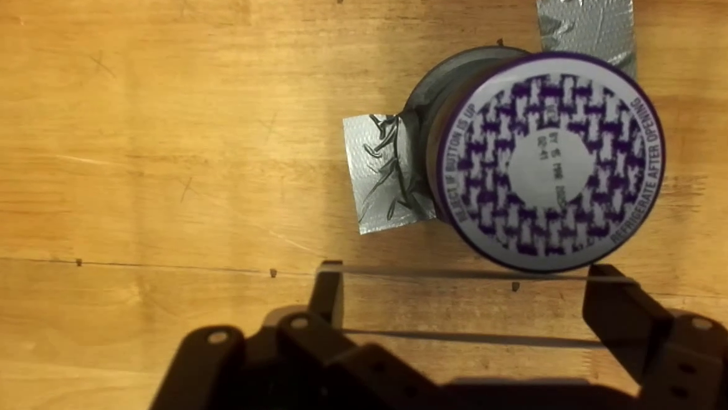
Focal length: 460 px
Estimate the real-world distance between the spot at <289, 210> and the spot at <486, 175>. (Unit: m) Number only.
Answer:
0.176
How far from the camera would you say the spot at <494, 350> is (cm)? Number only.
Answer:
29.0
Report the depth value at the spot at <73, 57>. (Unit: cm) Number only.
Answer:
28.8
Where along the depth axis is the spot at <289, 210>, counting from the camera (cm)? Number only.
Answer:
28.9
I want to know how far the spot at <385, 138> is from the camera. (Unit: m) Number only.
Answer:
0.271
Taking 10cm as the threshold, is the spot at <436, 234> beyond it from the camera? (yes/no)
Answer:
yes
